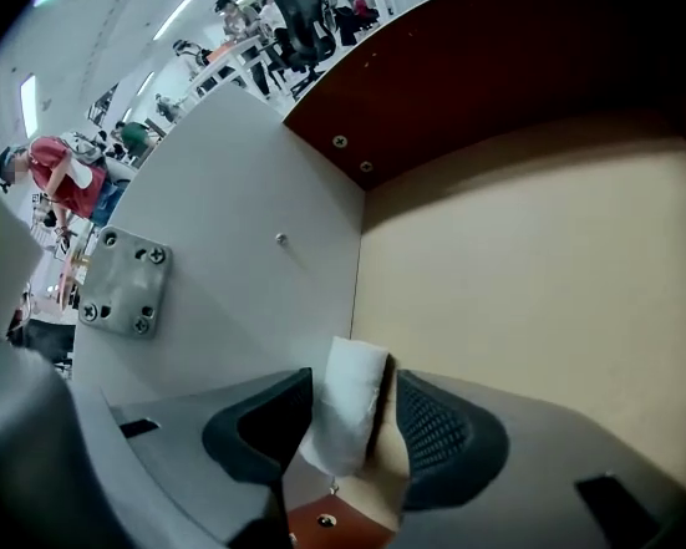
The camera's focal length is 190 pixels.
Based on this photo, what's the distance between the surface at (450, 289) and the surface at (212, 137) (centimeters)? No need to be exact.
20 centimetres
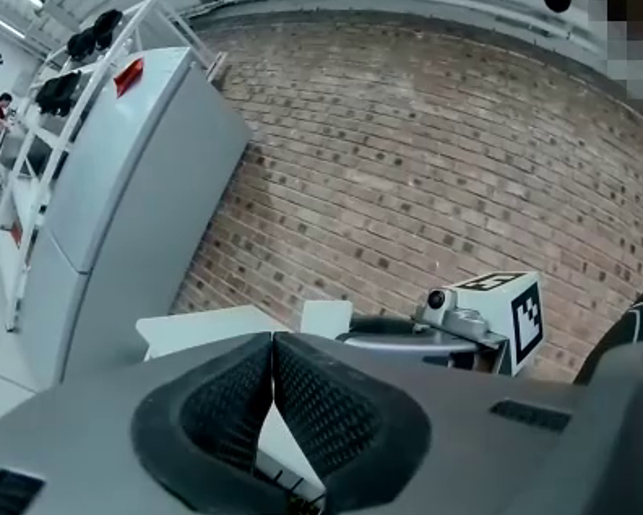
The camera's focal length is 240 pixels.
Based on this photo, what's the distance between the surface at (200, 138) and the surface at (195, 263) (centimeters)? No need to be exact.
67 centimetres
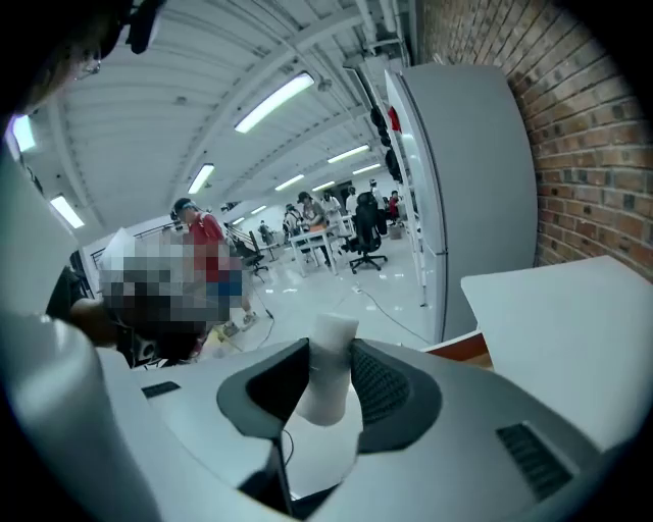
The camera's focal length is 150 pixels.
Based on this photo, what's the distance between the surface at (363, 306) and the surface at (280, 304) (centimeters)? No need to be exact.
128 centimetres
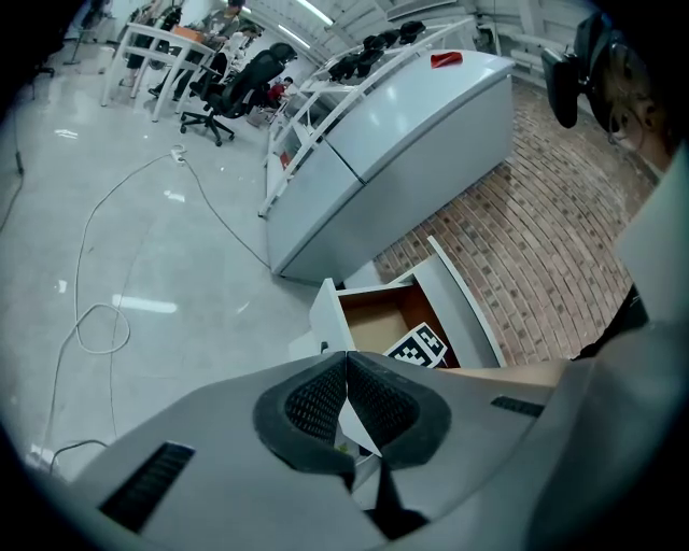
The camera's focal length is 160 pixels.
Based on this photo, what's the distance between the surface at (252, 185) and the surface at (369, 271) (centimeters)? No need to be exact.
127 centimetres
